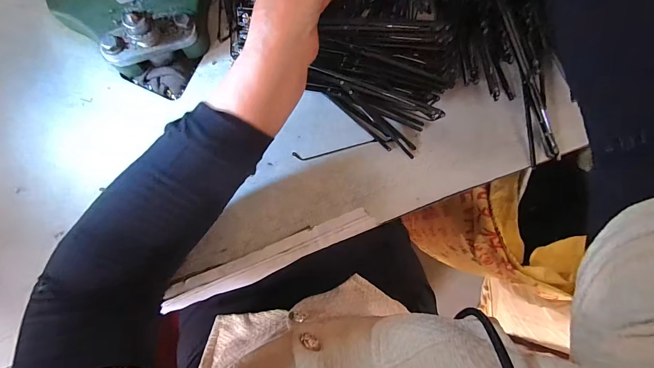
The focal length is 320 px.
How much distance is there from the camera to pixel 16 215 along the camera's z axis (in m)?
0.296

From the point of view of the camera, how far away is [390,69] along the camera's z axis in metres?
0.295

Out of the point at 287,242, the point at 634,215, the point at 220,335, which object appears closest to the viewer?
the point at 634,215

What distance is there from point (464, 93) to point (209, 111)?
9.84 inches

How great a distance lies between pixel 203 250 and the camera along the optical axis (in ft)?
0.942

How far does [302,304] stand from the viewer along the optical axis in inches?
14.46

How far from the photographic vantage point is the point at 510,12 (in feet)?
1.000

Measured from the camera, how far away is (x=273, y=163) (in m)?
0.303

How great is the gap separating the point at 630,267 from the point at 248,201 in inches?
10.53

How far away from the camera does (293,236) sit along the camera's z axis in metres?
0.295

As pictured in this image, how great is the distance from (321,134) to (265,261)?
0.425 ft

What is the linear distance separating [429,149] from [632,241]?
0.169 meters

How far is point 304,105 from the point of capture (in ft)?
1.004

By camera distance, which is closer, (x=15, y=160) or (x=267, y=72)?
(x=267, y=72)

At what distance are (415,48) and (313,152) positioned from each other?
0.135 metres

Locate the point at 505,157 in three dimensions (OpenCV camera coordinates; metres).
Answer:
(0.178, -0.027, 0.321)

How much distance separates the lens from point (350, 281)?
408 mm

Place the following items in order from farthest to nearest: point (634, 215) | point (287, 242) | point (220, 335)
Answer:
point (220, 335)
point (287, 242)
point (634, 215)

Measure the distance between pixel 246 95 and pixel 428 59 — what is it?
182mm

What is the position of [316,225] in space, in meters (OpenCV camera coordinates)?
(-0.010, 0.039, 0.299)

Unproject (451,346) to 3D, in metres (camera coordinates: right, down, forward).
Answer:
(0.081, 0.105, 0.207)

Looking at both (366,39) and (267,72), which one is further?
(366,39)

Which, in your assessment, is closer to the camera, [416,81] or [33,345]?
[33,345]
